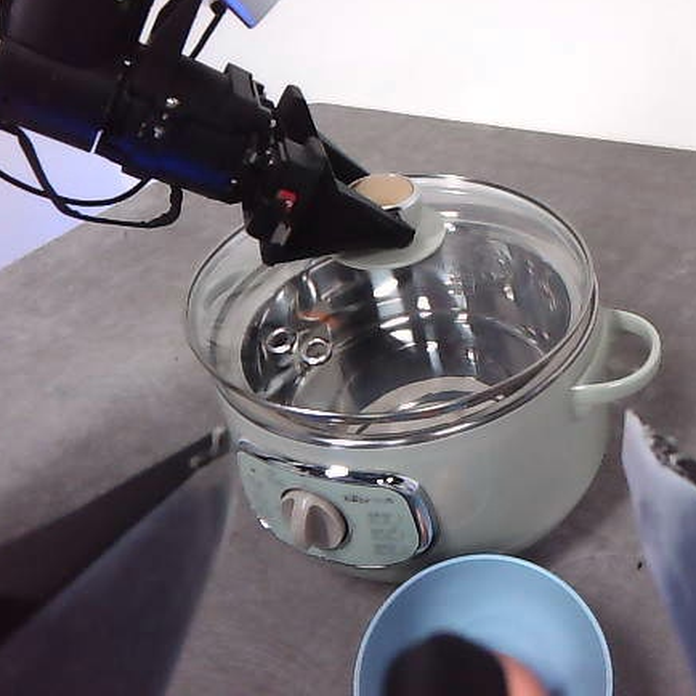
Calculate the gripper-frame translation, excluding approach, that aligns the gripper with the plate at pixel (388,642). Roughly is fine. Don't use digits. twenty-three millimetres to the left, two hundred twenty millimetres down
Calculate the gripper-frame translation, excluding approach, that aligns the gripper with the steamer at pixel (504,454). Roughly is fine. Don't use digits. thirty-six millimetres to the right, one hundred thirty millimetres down
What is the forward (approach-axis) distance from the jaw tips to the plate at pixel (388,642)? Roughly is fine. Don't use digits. one hundred sixty-eight millimetres
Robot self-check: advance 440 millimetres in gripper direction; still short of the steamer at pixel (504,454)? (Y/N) N
